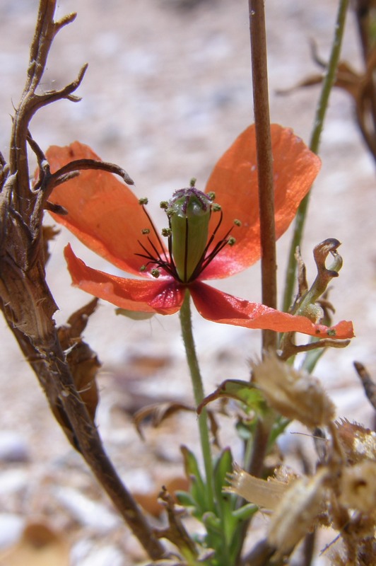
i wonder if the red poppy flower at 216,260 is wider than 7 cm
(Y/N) N
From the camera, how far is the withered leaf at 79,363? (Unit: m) 0.202 m
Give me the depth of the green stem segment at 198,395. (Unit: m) 0.209 m
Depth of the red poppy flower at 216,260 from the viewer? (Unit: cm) 21.9 cm
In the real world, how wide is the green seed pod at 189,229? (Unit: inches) 0.3 in
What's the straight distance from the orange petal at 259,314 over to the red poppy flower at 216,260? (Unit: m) 0.036 m
